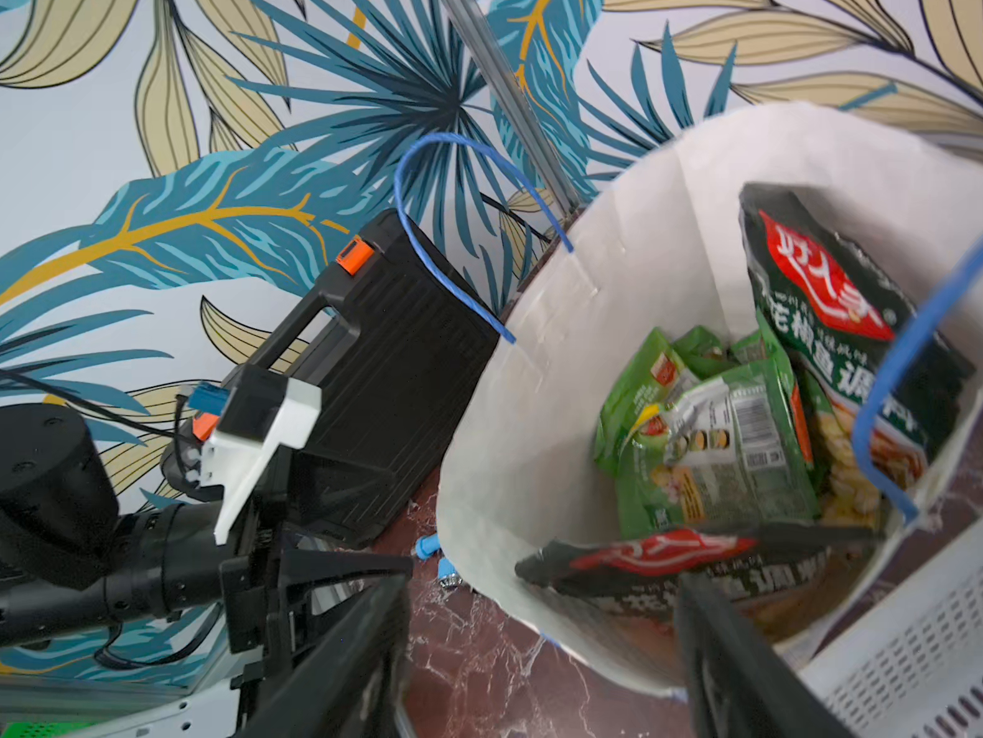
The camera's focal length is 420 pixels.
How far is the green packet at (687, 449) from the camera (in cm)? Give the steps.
True size ≈ 14.0 cm
Edge pixels: (620, 456), (797, 439)
Apparent size = √((797 − 620)² + (456 − 439)²) = 178 px
Depth = focal length × true size ÷ apparent size = 420 × 14.0 ÷ 178 = 33.0 cm
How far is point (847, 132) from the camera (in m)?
0.241
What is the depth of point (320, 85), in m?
0.546
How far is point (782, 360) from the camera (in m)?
0.331
